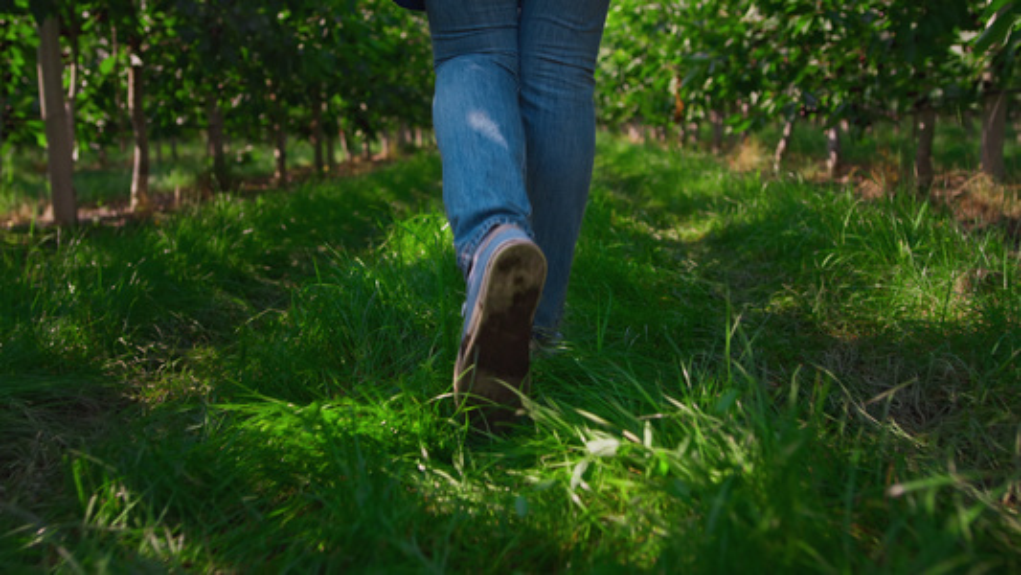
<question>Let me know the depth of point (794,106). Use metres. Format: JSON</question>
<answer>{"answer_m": 2.70}</answer>
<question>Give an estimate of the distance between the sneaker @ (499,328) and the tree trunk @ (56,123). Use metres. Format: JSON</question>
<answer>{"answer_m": 2.48}</answer>
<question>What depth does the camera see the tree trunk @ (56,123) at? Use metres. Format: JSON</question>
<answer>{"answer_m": 2.76}</answer>
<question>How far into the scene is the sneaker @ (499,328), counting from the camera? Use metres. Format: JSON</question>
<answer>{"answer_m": 0.98}</answer>
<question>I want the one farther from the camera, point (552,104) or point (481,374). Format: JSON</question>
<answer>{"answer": "point (552,104)"}</answer>
